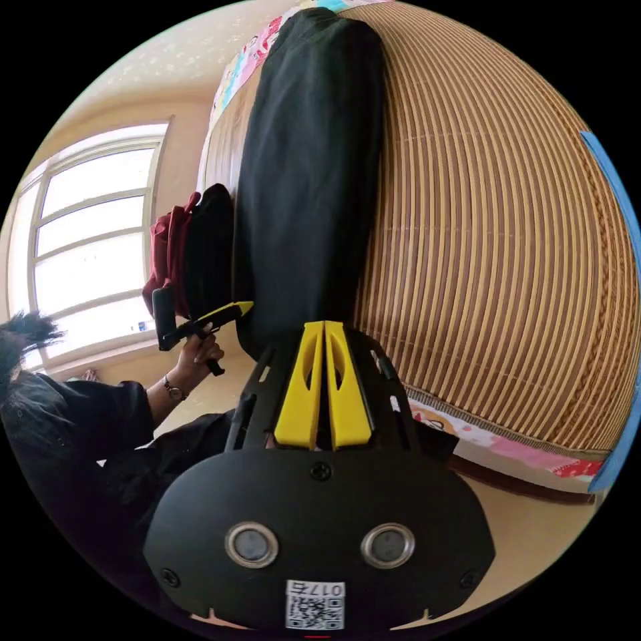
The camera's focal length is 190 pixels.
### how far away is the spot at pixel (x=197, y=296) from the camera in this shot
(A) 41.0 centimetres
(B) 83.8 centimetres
(A)

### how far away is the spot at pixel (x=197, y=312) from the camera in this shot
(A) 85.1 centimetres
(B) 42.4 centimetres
(B)

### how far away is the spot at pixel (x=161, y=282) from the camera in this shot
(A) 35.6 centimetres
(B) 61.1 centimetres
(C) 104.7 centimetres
(A)

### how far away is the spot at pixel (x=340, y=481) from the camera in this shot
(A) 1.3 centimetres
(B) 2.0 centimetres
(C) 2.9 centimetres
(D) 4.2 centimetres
(D)

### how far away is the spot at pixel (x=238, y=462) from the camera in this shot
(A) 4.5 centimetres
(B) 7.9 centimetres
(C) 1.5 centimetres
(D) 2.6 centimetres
(A)

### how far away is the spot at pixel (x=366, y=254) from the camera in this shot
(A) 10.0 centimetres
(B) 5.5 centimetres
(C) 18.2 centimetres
(C)

